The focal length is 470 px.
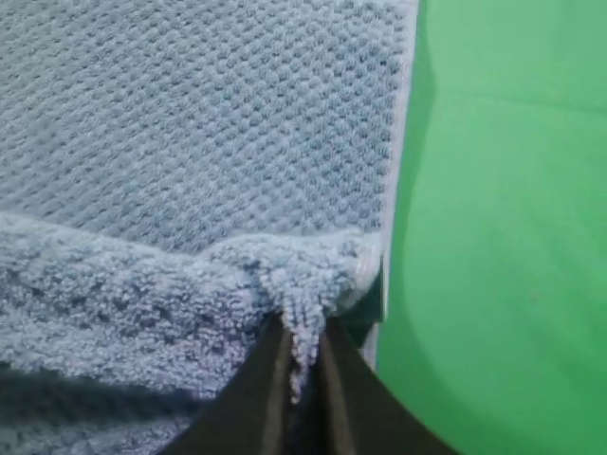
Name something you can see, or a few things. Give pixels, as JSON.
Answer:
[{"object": "towel", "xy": [190, 143]}]

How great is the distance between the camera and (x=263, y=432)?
0.071 m

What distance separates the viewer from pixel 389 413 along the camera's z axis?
7.6 cm

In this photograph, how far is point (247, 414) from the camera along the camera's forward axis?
0.245 feet

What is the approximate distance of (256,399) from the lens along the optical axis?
7.9 centimetres

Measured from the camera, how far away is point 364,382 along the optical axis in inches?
3.36

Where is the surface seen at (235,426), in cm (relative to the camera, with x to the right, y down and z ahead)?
(-1.0, 3.2, 7.1)

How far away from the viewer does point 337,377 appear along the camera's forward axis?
0.087 meters

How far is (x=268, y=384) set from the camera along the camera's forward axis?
85 mm

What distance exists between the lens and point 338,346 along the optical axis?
98mm

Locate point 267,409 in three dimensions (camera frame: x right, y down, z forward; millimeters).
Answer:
(-6, 32, 76)
